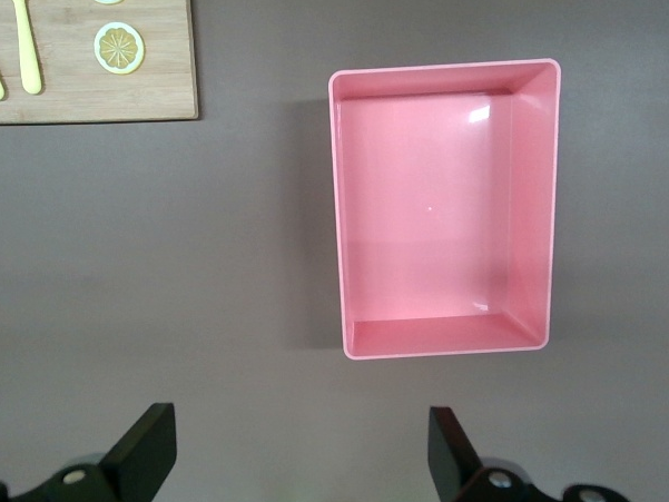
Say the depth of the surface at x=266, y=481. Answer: ~65.1 centimetres
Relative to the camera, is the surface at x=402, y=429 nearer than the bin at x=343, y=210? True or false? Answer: false
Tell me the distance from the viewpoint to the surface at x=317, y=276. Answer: ~58.9 centimetres
